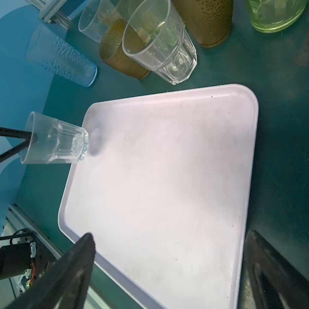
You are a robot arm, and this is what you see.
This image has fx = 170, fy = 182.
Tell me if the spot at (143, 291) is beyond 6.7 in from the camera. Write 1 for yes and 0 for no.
1

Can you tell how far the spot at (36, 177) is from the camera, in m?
0.583 m

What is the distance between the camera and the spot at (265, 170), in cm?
17.5 cm

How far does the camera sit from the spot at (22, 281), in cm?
47.0 cm

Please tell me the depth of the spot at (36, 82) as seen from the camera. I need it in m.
0.687 m

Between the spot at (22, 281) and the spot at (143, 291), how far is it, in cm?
40.0 cm

